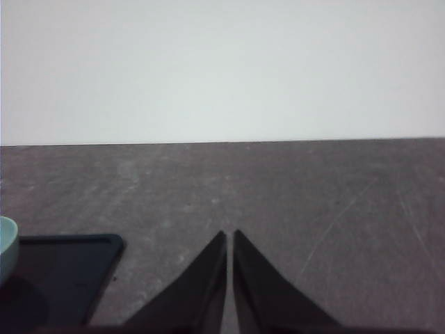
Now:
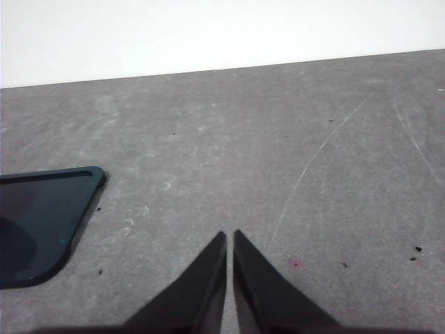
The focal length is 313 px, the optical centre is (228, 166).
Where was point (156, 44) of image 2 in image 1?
[178, 117]
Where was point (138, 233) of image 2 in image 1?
hidden
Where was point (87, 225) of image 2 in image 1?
[103, 295]
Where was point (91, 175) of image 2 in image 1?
[109, 242]
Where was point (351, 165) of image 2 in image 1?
[356, 252]
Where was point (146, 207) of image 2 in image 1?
[159, 281]
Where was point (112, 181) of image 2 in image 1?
[128, 251]
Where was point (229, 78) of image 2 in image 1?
[243, 151]
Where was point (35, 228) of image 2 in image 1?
[54, 294]
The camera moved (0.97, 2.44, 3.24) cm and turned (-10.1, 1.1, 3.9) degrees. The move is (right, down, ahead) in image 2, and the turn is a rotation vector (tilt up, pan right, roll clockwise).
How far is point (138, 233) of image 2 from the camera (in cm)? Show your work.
In image 1: hidden, so can't triangulate
Depth ≈ 29.0 cm
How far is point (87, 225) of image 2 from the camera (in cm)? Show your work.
In image 1: (103, 295)
Lens distortion: small
Without the rotation = (103, 295) rotated by (10.1, -1.1, -3.9) degrees = (110, 243)
Disparity in x = 110 - 87 = 23 px
Pixels from centre = 110 - 228 = -118 px
Depth = (focal length · move right - pixels from centre · move ahead) / disparity = (313 · 0.97 - (-118) · 3.24) / 23 = (303.61 - (-382.32)) / 23 = 685.93 / 23 = 29.8 cm
